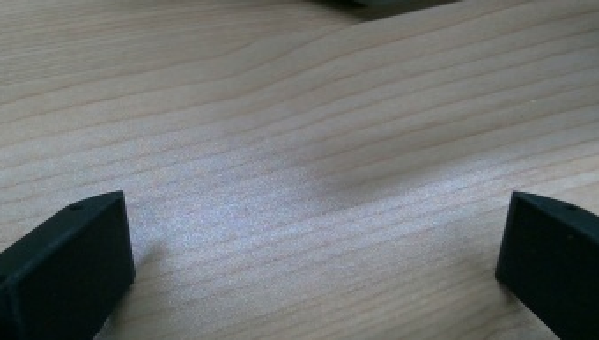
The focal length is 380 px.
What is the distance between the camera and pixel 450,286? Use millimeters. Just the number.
119
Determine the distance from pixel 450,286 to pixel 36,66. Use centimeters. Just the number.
17.7
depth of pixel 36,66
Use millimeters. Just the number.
152
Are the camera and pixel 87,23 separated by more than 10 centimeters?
yes
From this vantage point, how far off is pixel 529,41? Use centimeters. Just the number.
17.3
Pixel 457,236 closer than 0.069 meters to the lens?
no
